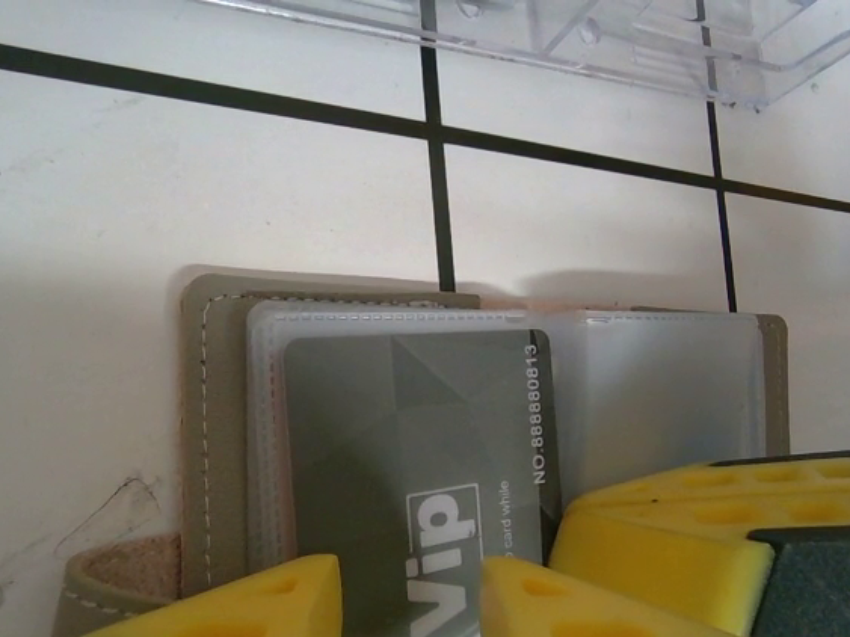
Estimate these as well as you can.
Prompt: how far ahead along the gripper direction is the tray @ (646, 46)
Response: 12cm from the fingertips.

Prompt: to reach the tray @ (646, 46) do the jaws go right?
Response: yes

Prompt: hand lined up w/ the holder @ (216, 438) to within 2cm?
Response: no

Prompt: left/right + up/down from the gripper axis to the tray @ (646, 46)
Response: It's 7cm right and 8cm up.

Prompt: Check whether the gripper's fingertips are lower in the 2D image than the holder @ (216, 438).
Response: Yes.

